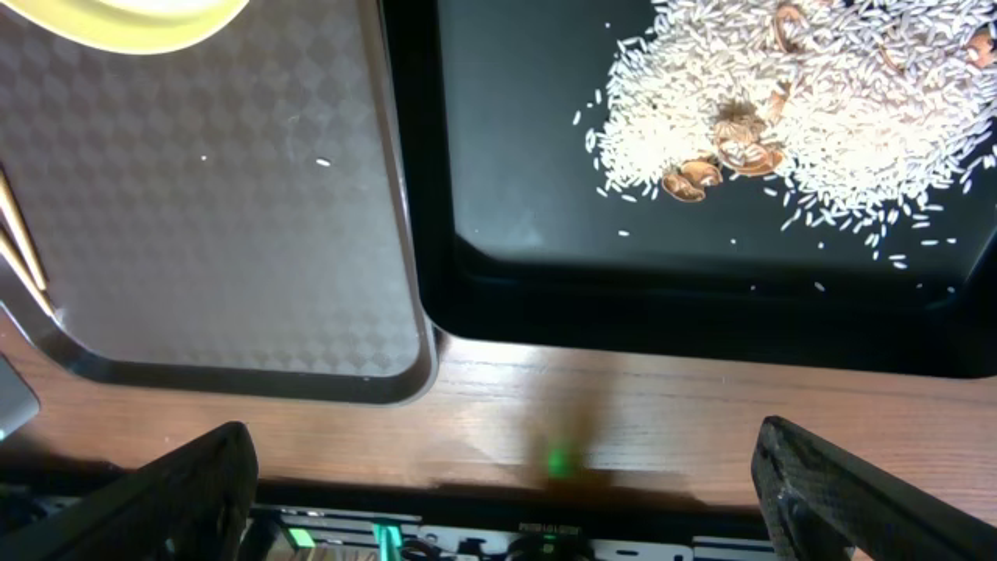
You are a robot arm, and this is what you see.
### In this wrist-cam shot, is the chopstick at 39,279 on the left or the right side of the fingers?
left

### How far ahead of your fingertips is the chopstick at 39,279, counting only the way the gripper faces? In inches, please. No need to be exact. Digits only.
9

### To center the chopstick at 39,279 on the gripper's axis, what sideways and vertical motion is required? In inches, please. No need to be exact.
left 12, down 3

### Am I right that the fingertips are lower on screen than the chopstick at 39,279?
yes

